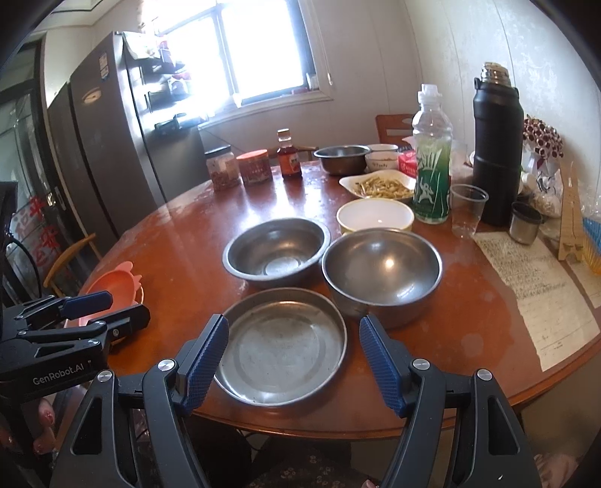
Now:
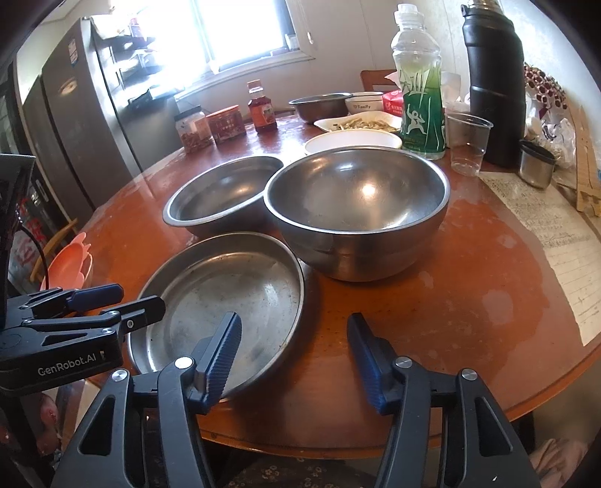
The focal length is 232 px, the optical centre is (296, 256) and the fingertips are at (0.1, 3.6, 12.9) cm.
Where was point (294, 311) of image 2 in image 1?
[338, 347]
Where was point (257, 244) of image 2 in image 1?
[305, 296]
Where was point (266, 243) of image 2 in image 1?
[314, 297]
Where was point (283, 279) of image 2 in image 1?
[327, 323]
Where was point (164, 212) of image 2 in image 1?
[224, 261]
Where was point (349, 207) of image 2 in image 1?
[375, 276]
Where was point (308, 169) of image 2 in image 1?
[349, 247]
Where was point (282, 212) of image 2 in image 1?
[333, 281]
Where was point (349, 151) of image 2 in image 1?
[377, 231]
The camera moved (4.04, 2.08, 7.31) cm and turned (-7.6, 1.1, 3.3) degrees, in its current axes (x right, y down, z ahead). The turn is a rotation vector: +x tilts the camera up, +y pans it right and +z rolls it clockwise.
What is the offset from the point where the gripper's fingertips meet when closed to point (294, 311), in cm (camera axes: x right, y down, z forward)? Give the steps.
Match in image 1: (338, 347)
Lens distortion: too large to triangulate
Depth by eye ≈ 14.4 cm
Right of the camera = (x - centre x) × depth / focal length = (294 - 296) × 14.4 / 232 = -0.1 cm
Down from the camera = (y - centre y) × depth / focal length = (311 - 256) × 14.4 / 232 = 3.4 cm
From the fingertips = (right, down, depth) - fingertips = (-0.1, 3.4, 14.4) - (0.1, 3.6, 12.9) = (-0.2, -0.2, 1.5) cm
If I closed now, would that point be between the fingertips? maybe
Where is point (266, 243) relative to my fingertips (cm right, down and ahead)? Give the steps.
Match in image 1: (314, 297)
Lens distortion: small
Without the rotation = (314, 297) rotated by (7.6, -1.1, -3.3) degrees = (311, 265)
Parallax in x = 311 - 266 = 45 px
Pixels from centre = 311 - 296 = 15 px
Depth = (focal length × move right - pixels from centre × move ahead) / parallax = (232 × 4.04 - 15 × 7.31) / 45 = (937.28 - 109.65) / 45 = 827.63 / 45 = 18.4 cm
Right of the camera = (x - centre x) × depth / focal length = (266 - 296) × 18.4 / 232 = -2.4 cm
Down from the camera = (y - centre y) × depth / focal length = (243 - 256) × 18.4 / 232 = -1.0 cm
From the fingertips = (right, down, depth) - fingertips = (-2.4, -1.0, 18.4) - (0.1, 3.6, 12.9) = (-2.5, -4.6, 5.5) cm
If I closed now, would that point be between the fingertips? no
